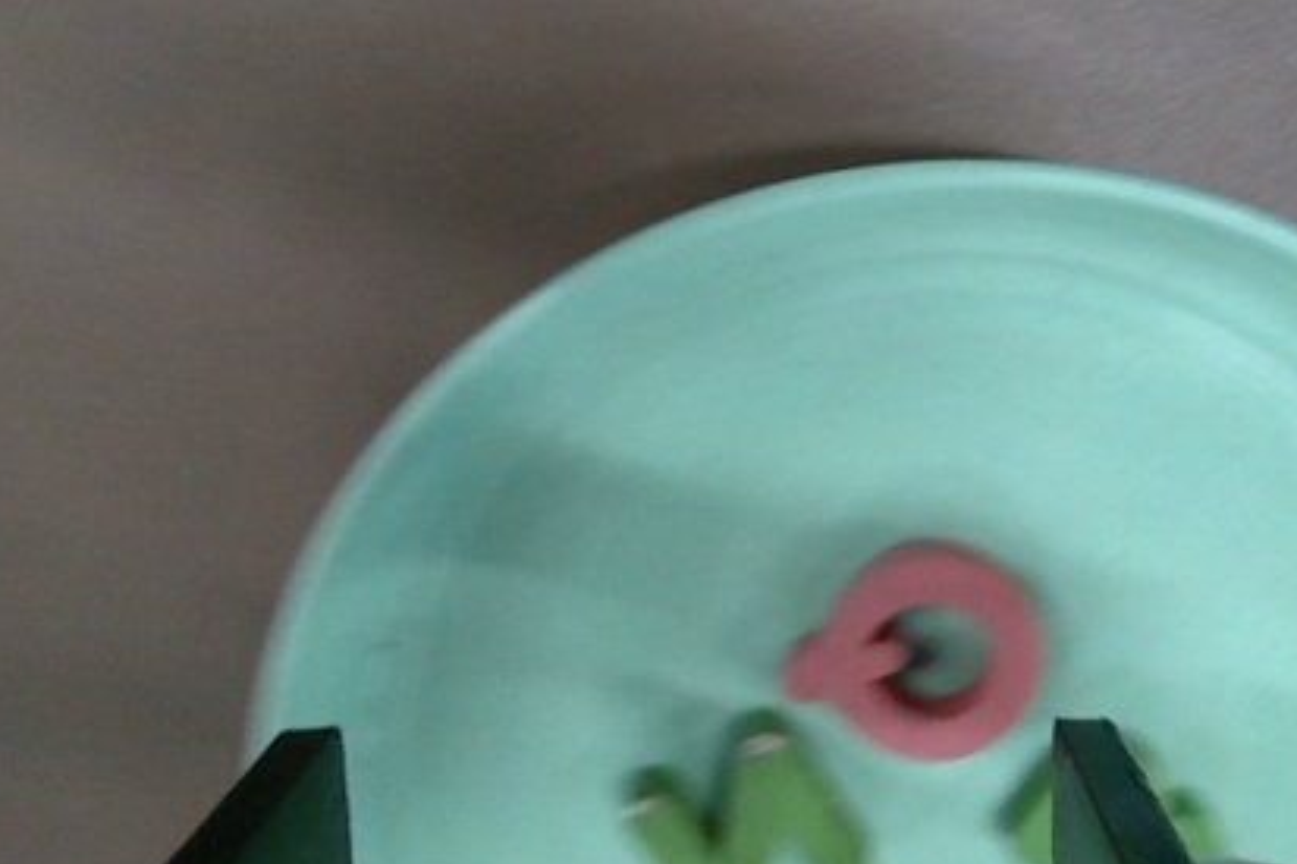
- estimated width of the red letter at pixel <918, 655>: 1.3 inches
